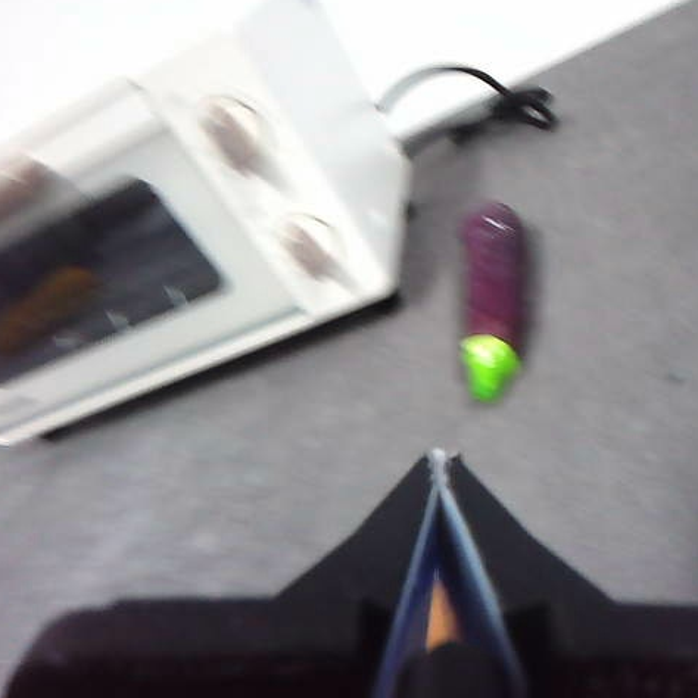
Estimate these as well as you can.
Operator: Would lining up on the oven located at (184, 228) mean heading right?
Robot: no
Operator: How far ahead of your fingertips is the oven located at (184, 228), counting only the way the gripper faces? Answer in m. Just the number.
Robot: 0.297
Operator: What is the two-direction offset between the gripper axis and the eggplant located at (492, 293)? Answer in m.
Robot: right: 0.028, down: 0.038
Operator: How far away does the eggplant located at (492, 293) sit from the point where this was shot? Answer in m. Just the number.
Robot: 0.377
